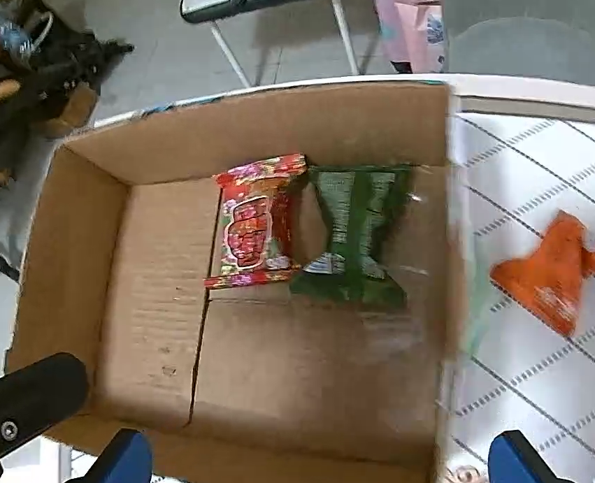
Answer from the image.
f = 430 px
What's the distance between the red packet located at (256, 221) and the orange packet located at (553, 269)? [mm] Answer: 227
What's the distance between the green packet located at (357, 234) and the cardboard box located at (252, 370)? [mm] Answer: 141
What's the distance between point (29, 390) and the counter located at (567, 175)? [mm] Answer: 382
What's the distance between point (303, 38) and point (445, 140)? [mm] Answer: 1255
What's the distance between point (131, 323) and point (352, 456)? [mm] Answer: 235
What's the distance between point (347, 305) and point (284, 145)? [mm] Answer: 137
I'd like the distance from the camera to the orange packet located at (553, 269). [mm] Answer: 253
